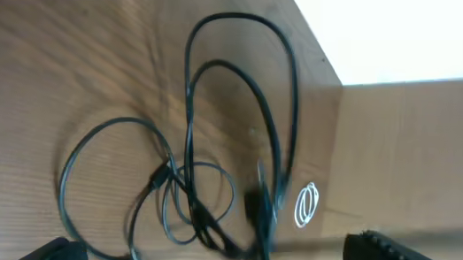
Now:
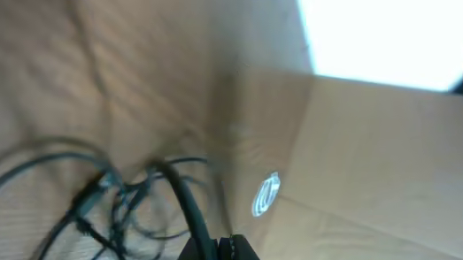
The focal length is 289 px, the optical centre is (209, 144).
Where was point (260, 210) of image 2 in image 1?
[302, 221]
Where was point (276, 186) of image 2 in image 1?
[318, 197]
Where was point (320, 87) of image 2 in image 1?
[349, 97]
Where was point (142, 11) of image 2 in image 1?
[156, 37]
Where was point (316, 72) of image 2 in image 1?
[342, 84]
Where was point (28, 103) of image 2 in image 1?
[81, 101]
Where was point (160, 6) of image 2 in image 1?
[169, 32]
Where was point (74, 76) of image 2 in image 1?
[110, 83]
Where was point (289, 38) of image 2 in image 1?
[299, 52]
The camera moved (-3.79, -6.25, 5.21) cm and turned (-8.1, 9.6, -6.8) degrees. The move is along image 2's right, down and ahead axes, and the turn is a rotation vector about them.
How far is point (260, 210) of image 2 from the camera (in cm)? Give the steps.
Match in image 1: (302, 221)
Lens distortion: small
Corrected for the turn = (302, 221) rotated by (8.1, -9.6, 6.8) degrees = (242, 184)
Shift in y = 184 − 210 = -26 px
Pixels from centre = 184 − 144 = 40 px
Depth = (focal length × move down − pixels from centre × move ahead) ÷ shift = (289 × (-6.25) − 40 × 5.21) ÷ (-26) = (-1806.25 − 208.4) ÷ (-26) = -2014.65 ÷ (-26) = 77.5 cm
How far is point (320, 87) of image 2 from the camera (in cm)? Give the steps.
Match in image 1: (349, 97)
Lens distortion: small
Corrected for the turn = (349, 97) rotated by (8.1, -9.6, 6.8) degrees = (303, 72)
Shift in x = 303 − 320 = -17 px
Pixels from centre = 303 − 209 = 94 px
Depth = (focal length × move right − pixels from centre × move ahead) ÷ shift = (289 × (-3.79) − 94 × 5.21) ÷ (-17) = (-1095.31 − 489.74) ÷ (-17) = -1585.05 ÷ (-17) = 93.2 cm
